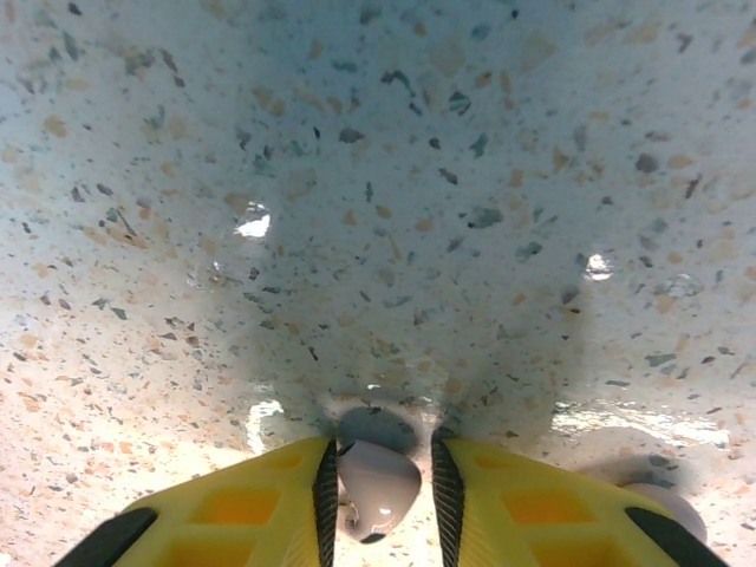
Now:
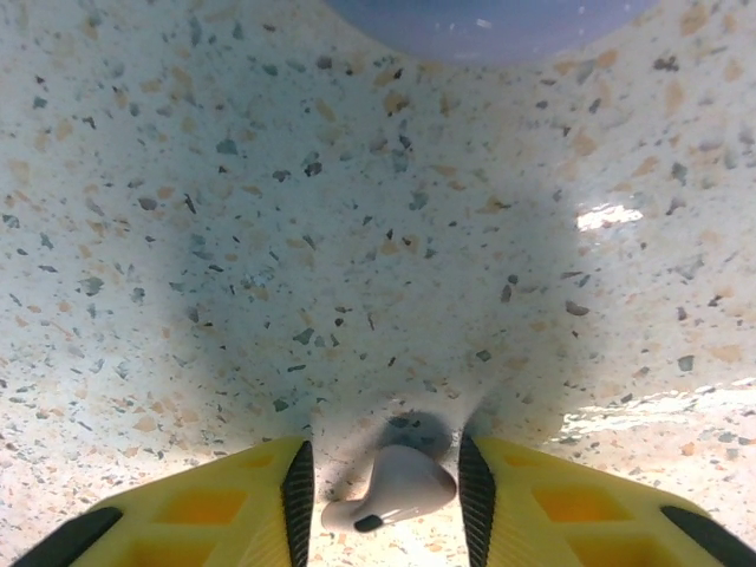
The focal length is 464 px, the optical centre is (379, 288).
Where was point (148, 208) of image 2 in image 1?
[644, 169]
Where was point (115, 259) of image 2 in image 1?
[545, 203]
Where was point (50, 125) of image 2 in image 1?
[632, 20]
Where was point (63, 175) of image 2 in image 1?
[585, 84]
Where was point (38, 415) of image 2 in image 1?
[266, 322]
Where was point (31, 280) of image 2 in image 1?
[414, 180]
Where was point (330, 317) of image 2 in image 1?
[706, 352]
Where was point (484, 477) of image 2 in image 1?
on the gripper
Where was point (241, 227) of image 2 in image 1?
[720, 235]
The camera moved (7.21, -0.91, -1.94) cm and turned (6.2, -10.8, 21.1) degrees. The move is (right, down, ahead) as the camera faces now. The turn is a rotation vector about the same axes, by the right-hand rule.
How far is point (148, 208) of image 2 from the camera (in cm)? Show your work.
In image 1: (644, 169)
Lens distortion: small
Corrected for the turn = (644, 169) rotated by (-6.2, 10.8, -21.1) degrees = (700, 98)
Disparity in x = 700 - 148 = 552 px
Pixels from centre = 700 - 379 = 321 px
Depth = (focal length · move right - pixels from centre · move ahead) / disparity = (464 · 7.21 - 321 · (-1.94)) / 552 = (3345.44 - (-622.74)) / 552 = 3968.18 / 552 = 7.2 cm
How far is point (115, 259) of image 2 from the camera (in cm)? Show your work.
In image 1: (545, 203)
Lens distortion: small
Corrected for the turn = (545, 203) rotated by (-6.2, 10.8, -21.1) degrees = (608, 175)
Disparity in x = 608 - 115 = 493 px
Pixels from centre = 608 - 379 = 229 px
Depth = (focal length · move right - pixels from centre · move ahead) / disparity = (464 · 7.21 - 229 · (-1.94)) / 493 = (3345.44 - (-444.26)) / 493 = 3789.7 / 493 = 7.7 cm
